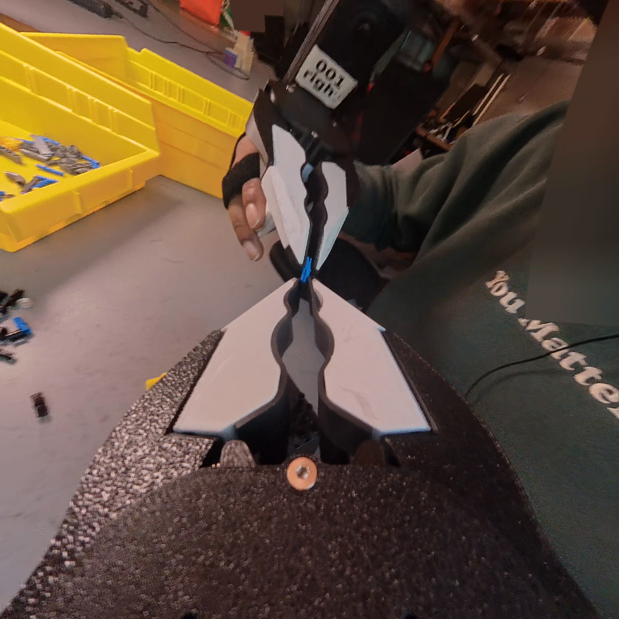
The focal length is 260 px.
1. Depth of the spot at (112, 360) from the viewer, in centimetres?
About 20.6cm
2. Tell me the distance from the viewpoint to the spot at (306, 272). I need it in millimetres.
About 151mm
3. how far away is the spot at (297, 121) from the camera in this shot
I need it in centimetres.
About 18.5cm
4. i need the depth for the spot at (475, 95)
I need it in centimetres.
About 302.5cm
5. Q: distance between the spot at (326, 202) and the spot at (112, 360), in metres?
About 0.203m
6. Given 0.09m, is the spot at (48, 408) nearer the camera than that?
No
